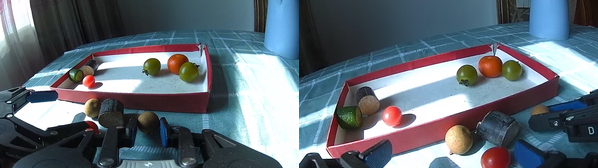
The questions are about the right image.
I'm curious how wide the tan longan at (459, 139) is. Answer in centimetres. Roughly 2.8 centimetres.
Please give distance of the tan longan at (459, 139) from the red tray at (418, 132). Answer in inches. Roughly 1.7 inches.
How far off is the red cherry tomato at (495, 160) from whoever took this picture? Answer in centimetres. Roughly 15.5 centimetres.
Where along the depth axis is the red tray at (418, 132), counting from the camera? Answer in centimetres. Roughly 18.8 centimetres.
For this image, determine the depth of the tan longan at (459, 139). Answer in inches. Roughly 7.1 inches.
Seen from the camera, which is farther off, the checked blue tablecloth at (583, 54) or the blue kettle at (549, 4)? The blue kettle.
